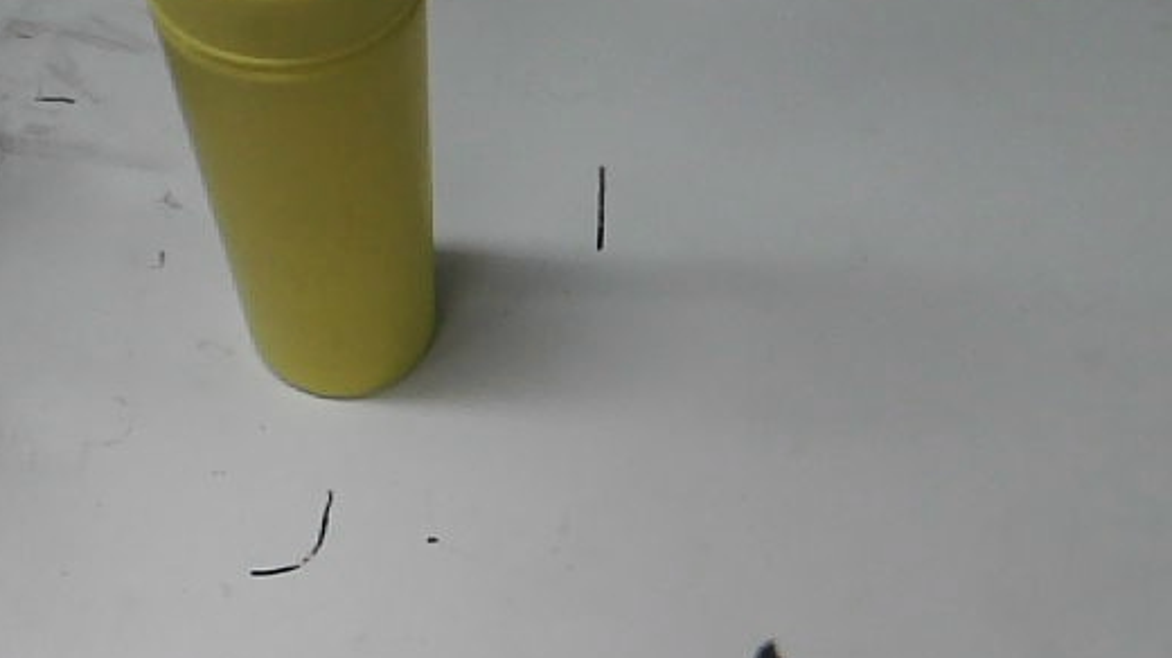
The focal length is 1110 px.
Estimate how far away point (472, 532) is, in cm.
34.8
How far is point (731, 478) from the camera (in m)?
0.357
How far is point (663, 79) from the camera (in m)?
0.433
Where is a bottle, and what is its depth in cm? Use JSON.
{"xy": [296, 61], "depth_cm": 24.0}
